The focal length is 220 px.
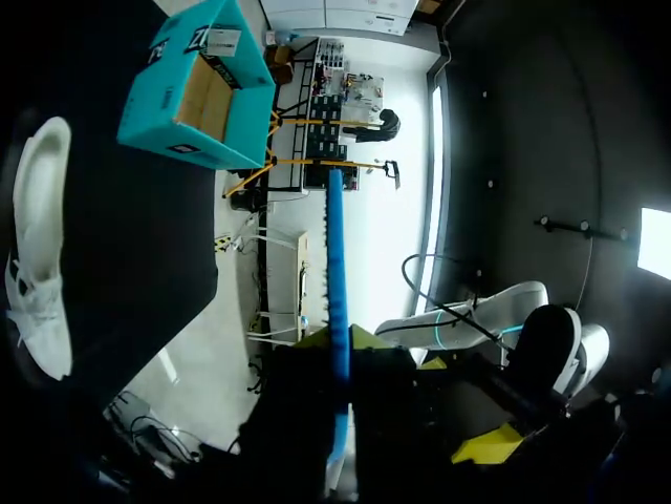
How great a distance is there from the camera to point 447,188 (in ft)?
8.913

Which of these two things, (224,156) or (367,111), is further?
(367,111)

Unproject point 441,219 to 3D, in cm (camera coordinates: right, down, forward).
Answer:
(138.3, -36.5, 278.4)

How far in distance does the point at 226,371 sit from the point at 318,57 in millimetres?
4164

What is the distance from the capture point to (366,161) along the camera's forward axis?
2923 millimetres

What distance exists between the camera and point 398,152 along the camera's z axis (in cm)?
293.5

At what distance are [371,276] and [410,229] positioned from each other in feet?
2.969

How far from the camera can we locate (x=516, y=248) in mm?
2169

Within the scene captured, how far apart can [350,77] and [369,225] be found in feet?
7.706

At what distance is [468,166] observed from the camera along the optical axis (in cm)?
269.3

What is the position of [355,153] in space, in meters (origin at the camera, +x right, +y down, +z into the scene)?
(0.214, -1.294, 2.892)

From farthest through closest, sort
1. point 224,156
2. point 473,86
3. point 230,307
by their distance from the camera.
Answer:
point 473,86, point 230,307, point 224,156

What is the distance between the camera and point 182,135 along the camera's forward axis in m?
0.239

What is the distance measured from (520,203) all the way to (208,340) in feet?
12.525

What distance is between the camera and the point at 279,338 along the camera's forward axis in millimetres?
3146

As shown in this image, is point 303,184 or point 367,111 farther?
point 367,111

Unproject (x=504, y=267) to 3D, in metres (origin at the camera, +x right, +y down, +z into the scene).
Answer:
(2.212, 0.276, 2.370)

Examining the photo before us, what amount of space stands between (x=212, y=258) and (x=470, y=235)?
3280 millimetres

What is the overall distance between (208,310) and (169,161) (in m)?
1.786

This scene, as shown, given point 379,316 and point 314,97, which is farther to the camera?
point 379,316

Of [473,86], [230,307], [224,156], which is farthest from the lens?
[473,86]

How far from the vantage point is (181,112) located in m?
0.327

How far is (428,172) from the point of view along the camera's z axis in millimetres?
3018
